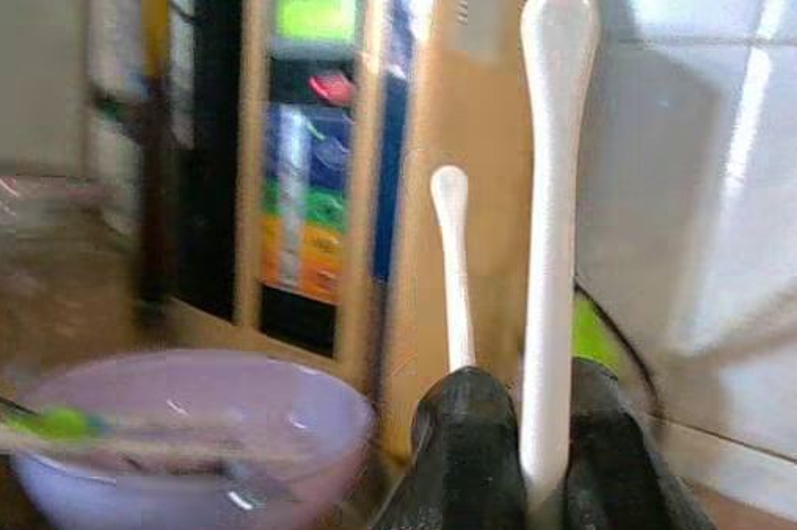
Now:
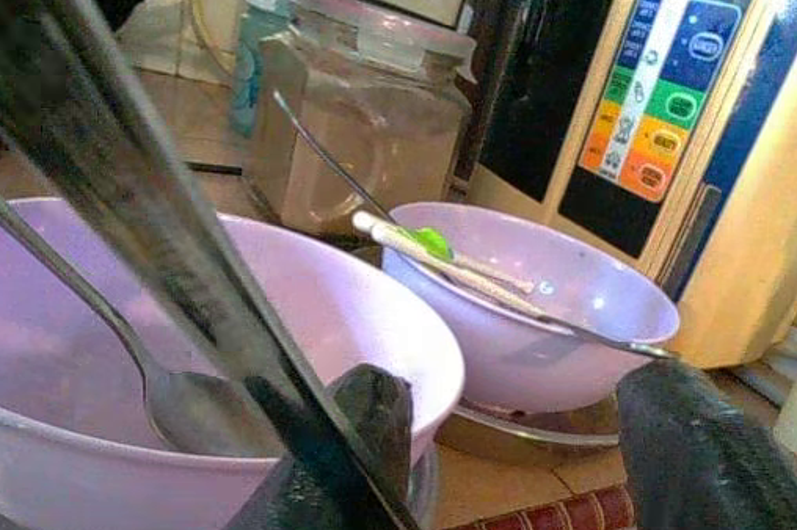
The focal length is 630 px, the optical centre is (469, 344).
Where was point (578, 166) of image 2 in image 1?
[257, 282]
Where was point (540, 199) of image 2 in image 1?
[231, 320]
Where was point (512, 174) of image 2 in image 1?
[201, 300]
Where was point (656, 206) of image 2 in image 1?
[336, 307]
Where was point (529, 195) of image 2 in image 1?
[222, 318]
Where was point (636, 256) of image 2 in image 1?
[333, 357]
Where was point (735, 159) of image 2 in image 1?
[389, 253]
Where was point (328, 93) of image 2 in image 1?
out of view
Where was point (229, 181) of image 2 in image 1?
out of view
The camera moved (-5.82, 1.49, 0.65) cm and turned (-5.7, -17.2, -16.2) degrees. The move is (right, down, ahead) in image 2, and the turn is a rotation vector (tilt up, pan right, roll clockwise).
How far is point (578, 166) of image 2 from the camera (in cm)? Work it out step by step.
Match in image 1: (257, 282)
Lens distortion: small
Corrected for the turn = (257, 282) rotated by (5.7, 17.2, 16.2) degrees = (483, 194)
Parallax in x = 483 - 578 = -95 px
Pixels from centre = 483 - 469 = 14 px
Depth = (focal length · move right - pixels from centre · move ahead) / parallax = (630 · (-5.82) - 14 · 0.65) / (-95) = (-3666.6 - 9.1) / (-95) = -3675.7 / (-95) = 38.7 cm
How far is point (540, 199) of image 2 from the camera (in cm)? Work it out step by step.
Match in image 1: (231, 320)
Lens distortion: small
Corrected for the turn = (231, 320) rotated by (5.7, 17.2, 16.2) degrees = (450, 224)
Parallax in x = 450 - 540 = -90 px
Pixels from centre = 450 - 469 = -19 px
Depth = (focal length · move right - pixels from centre · move ahead) / parallax = (630 · (-5.82) - (-19) · 0.65) / (-90) = (-3666.6 - (-12.35)) / (-90) = -3654.25 / (-90) = 40.6 cm
